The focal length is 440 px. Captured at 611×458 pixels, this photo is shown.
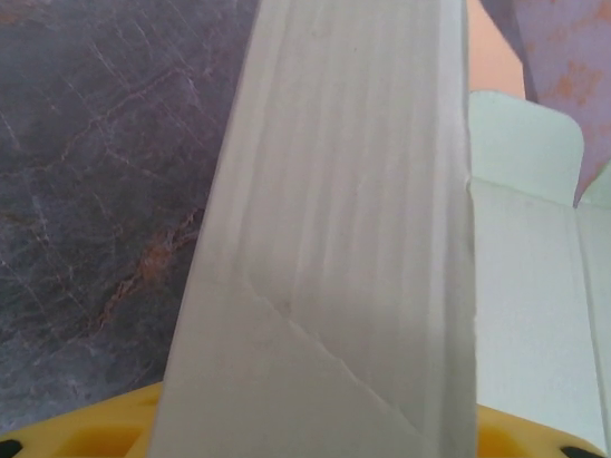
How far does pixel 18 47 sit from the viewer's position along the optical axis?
0.482 feet

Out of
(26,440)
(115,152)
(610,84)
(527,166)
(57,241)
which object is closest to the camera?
(26,440)

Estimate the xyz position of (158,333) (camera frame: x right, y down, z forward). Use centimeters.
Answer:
(-5.6, 4.0, 16.2)

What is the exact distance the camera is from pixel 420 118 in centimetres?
7.2

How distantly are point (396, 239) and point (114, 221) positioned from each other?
0.413 ft

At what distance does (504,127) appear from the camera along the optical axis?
19.7cm

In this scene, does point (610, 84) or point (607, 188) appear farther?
point (610, 84)

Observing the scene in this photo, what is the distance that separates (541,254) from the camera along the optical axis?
0.20 m

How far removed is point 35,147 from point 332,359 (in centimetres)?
13.6

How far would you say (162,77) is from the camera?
0.610 ft

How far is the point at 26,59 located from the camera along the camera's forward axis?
148mm

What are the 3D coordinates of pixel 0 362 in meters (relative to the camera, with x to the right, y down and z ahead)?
(-0.092, 0.040, 0.126)

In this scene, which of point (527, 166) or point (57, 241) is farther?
point (527, 166)

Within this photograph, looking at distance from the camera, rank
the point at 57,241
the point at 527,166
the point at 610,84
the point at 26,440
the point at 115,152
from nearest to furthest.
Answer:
the point at 26,440 < the point at 57,241 < the point at 115,152 < the point at 527,166 < the point at 610,84

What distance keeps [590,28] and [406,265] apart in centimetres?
67.2

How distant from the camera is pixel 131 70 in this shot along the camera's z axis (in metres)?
0.18

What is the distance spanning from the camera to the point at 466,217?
2.57 inches

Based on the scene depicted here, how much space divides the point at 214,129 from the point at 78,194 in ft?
0.23

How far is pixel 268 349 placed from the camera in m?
0.06

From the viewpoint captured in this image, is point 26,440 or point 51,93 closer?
point 26,440

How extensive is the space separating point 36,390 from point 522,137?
0.21 m

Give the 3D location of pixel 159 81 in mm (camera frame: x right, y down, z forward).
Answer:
(-62, -63, 184)
